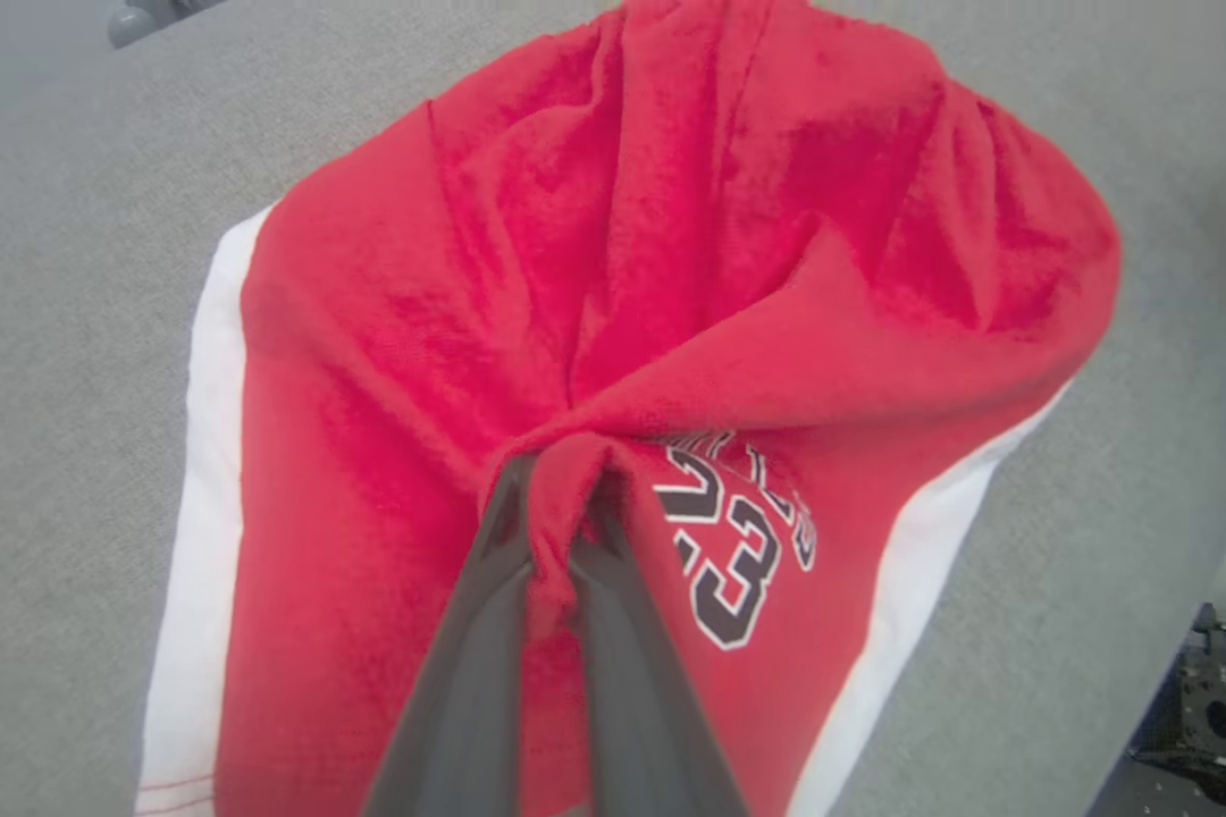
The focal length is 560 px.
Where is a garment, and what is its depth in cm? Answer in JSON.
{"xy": [707, 264], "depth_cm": 17.0}
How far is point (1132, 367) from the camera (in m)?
0.227
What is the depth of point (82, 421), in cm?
16.3
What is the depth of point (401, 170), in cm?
17.7
